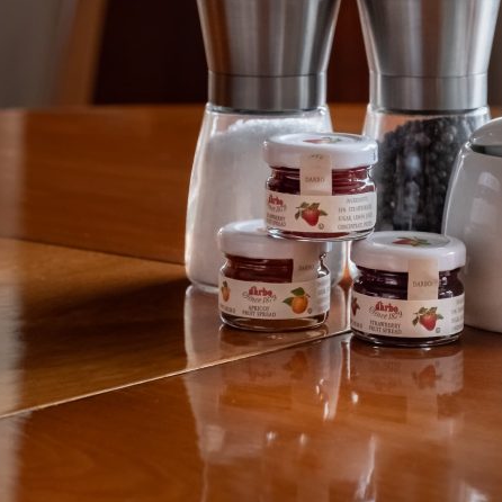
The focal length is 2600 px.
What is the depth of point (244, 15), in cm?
105.1
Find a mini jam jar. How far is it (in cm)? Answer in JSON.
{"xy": [408, 289], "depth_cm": 99.1}
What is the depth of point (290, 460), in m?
0.865
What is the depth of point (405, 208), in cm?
109.3
